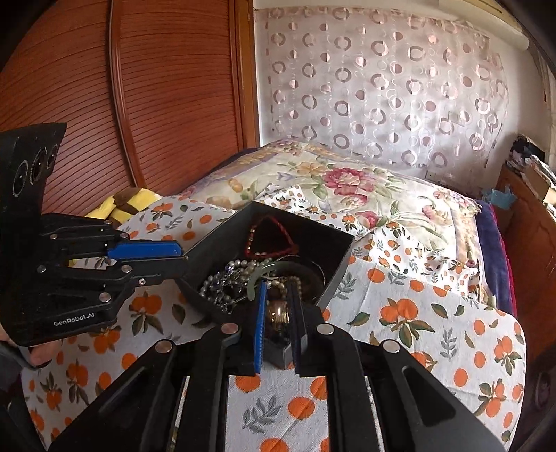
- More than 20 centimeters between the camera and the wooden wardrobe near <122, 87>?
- Yes
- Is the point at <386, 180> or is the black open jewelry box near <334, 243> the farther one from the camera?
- The more distant is the point at <386, 180>.
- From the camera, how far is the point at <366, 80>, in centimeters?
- About 132.8 centimeters from the camera.
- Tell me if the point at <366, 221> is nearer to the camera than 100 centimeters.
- Yes
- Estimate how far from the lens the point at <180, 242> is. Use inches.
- 11.2 inches, roughly.
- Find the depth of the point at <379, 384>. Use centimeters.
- About 5.5 centimeters.
